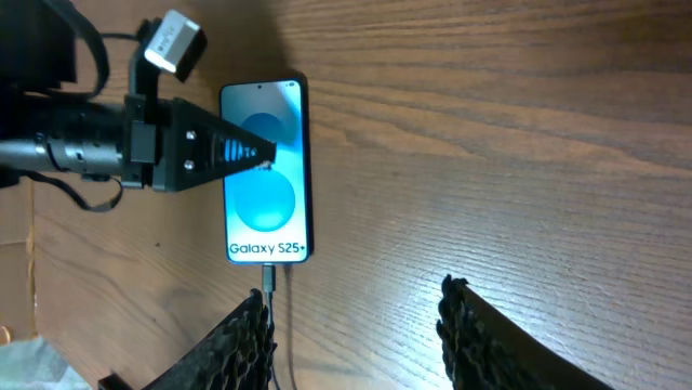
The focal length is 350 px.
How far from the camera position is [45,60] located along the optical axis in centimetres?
23.8

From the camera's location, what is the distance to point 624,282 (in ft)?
0.613

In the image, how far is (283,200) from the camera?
0.301m

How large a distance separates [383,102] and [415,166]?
0.178 feet

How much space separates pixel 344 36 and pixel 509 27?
122mm

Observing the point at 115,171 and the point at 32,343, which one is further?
the point at 32,343

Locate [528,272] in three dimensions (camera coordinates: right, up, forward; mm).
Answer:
(113, -48, 213)

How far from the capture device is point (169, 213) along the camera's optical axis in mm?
430

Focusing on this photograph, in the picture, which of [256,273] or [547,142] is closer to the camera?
[547,142]

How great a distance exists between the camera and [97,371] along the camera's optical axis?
1.891 ft

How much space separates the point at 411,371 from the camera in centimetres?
25.9

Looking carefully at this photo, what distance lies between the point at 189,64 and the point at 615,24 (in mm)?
290

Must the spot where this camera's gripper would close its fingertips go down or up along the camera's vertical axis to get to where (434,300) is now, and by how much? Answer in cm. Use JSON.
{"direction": "down", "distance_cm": 4.1}

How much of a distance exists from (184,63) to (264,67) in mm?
76

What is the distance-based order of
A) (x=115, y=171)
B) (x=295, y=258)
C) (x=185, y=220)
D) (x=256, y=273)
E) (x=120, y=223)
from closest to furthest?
(x=115, y=171)
(x=295, y=258)
(x=256, y=273)
(x=185, y=220)
(x=120, y=223)

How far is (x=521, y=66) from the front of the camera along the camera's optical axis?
20.9cm

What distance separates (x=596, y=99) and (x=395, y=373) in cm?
22.6

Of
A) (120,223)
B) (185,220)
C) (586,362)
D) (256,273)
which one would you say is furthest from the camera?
(120,223)

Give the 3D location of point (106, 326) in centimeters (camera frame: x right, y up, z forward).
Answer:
(-37.4, -21.0, 54.9)

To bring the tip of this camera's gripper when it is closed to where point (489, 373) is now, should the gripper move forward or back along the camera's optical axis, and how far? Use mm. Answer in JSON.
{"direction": "back", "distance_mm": 22}

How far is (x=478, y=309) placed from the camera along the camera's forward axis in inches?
3.04

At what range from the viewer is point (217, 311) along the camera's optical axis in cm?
38.6

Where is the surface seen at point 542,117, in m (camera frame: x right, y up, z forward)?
(0.117, 0.045, 0.204)

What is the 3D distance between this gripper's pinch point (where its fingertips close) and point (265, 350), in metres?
0.024

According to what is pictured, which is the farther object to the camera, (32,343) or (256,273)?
(32,343)

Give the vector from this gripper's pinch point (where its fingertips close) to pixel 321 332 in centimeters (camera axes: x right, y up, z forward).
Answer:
(-1.8, -8.6, 21.0)

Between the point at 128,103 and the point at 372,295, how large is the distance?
0.220 metres
